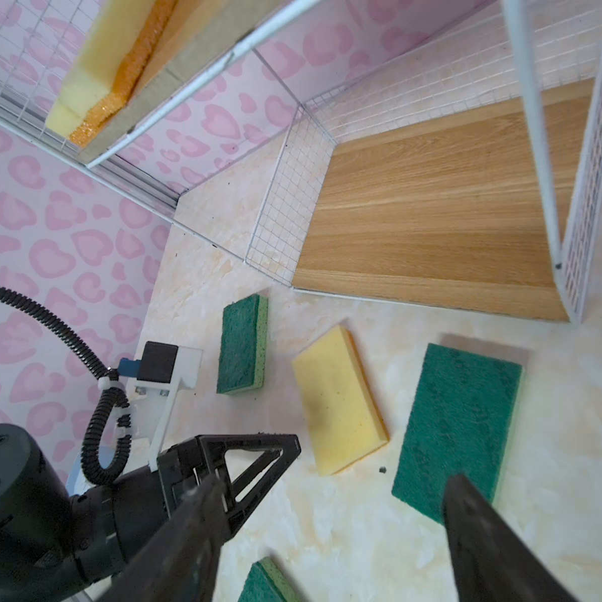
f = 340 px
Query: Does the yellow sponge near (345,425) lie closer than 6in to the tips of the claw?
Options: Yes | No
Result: No
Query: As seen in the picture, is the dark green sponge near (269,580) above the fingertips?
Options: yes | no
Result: no
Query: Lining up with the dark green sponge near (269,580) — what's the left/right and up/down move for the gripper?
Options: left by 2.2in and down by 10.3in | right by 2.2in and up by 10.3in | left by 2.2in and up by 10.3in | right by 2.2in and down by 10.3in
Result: left by 2.2in and down by 10.3in
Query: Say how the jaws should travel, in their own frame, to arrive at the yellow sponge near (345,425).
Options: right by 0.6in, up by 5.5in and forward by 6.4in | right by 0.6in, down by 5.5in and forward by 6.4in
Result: right by 0.6in, down by 5.5in and forward by 6.4in
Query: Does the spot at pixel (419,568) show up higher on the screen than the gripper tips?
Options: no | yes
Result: no
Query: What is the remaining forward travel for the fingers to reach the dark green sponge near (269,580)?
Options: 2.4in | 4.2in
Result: 4.2in
